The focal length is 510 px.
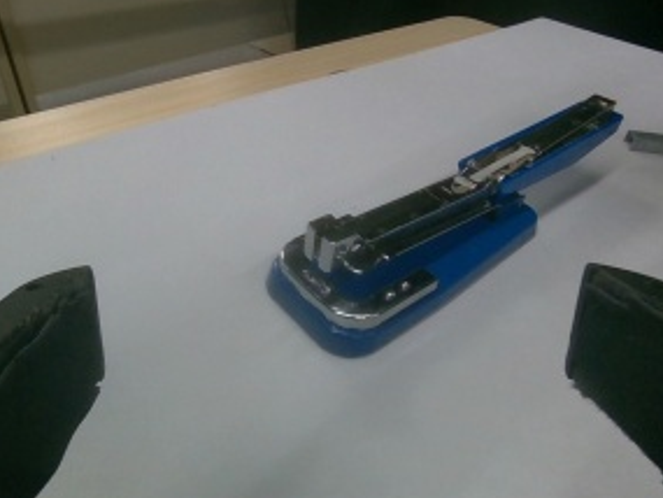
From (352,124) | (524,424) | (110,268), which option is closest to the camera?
(524,424)

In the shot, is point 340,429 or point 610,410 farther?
point 340,429

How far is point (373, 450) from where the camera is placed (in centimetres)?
16.3

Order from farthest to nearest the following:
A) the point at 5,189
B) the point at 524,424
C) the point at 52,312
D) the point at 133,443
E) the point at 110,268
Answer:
the point at 5,189 → the point at 110,268 → the point at 524,424 → the point at 133,443 → the point at 52,312

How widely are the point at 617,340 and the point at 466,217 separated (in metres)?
0.145

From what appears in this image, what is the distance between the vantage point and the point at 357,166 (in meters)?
0.293

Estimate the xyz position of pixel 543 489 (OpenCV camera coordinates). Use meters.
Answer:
(0.064, 0.074, 0.159)

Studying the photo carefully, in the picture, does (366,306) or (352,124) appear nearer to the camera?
(366,306)

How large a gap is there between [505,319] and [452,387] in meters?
0.044

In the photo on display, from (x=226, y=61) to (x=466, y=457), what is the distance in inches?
62.65

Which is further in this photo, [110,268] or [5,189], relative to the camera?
[5,189]

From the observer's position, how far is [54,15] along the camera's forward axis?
118.7 centimetres

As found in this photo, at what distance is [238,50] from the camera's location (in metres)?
1.577

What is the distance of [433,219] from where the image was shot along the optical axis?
0.705ft

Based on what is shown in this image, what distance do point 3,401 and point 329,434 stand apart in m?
0.119

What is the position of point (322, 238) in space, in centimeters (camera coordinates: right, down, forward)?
(-0.4, -0.4, 18.1)

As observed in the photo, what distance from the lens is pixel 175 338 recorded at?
0.187 metres

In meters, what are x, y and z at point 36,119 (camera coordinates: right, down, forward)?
(-0.213, -0.093, 0.345)

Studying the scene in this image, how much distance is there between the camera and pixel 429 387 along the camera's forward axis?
183 millimetres

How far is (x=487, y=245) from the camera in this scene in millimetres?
234

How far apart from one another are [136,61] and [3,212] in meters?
1.321

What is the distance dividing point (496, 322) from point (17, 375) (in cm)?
18.3

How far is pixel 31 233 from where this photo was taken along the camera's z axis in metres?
0.222
